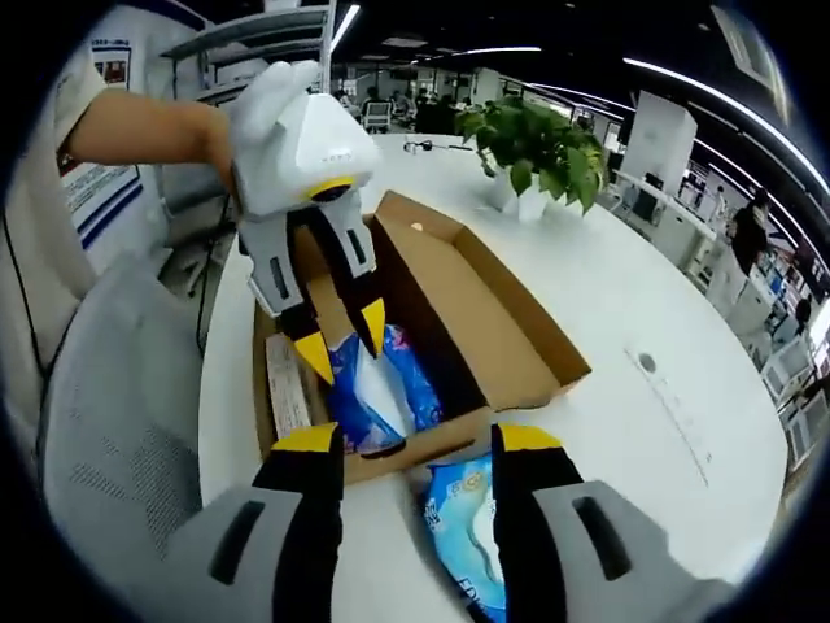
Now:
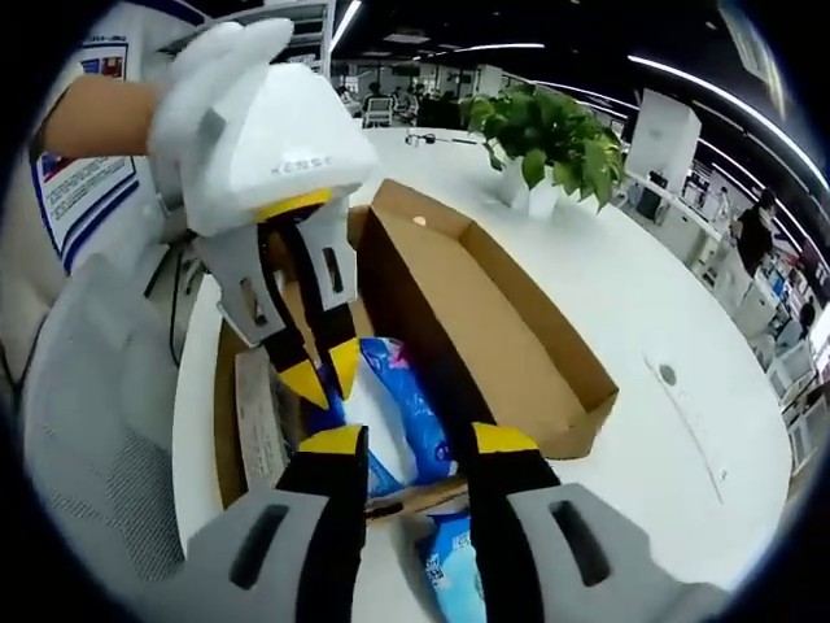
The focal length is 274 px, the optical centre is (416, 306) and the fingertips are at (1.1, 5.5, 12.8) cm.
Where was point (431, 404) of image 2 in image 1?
[428, 377]
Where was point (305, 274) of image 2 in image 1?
[333, 251]
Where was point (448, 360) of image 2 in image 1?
[442, 343]
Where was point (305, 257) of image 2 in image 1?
[333, 238]
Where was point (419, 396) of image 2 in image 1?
[418, 371]
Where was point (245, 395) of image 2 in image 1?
[276, 369]
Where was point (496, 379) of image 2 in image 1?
[483, 359]
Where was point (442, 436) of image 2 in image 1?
[437, 402]
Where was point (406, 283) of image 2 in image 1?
[406, 279]
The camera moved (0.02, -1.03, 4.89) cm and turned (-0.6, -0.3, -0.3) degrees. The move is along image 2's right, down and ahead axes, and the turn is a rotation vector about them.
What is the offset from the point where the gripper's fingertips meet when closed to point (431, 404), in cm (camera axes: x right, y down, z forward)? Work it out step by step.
In image 1: (428, 377)
Lens distortion: too large to triangulate
Depth ≈ 18.9 cm
Right of the camera ≈ 1.1 cm
Down from the camera ≈ 7.0 cm
Offset = (right, down, depth) - fingertips = (1.1, 7.0, 18.9) - (1.1, 5.5, 12.8) = (0.0, 1.5, 6.1) cm
Between the fingers? no
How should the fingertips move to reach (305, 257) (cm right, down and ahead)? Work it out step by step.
In image 1: (333, 238)
Lens distortion: too large to triangulate
Depth ≈ 13.8 cm
Right of the camera ≈ -6.0 cm
Down from the camera ≈ -2.7 cm
Offset = (right, down, depth) - fingertips = (-6.0, -2.7, 13.8) - (1.1, 5.5, 12.8) = (-7.1, -8.2, 1.0) cm
Between the fingers? no
